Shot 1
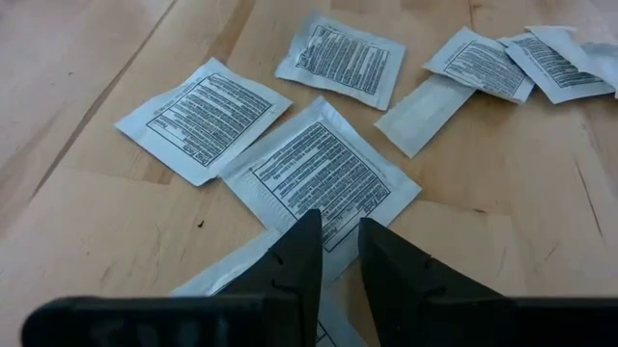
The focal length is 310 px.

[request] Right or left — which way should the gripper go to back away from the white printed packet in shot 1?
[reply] Right.
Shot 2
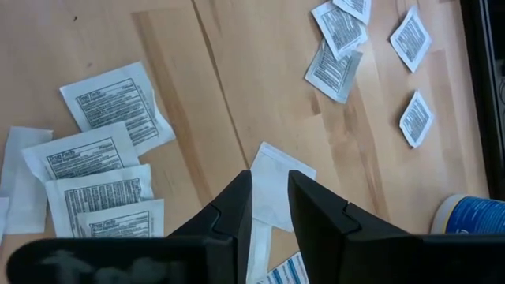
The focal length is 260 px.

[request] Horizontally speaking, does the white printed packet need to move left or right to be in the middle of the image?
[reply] Right.
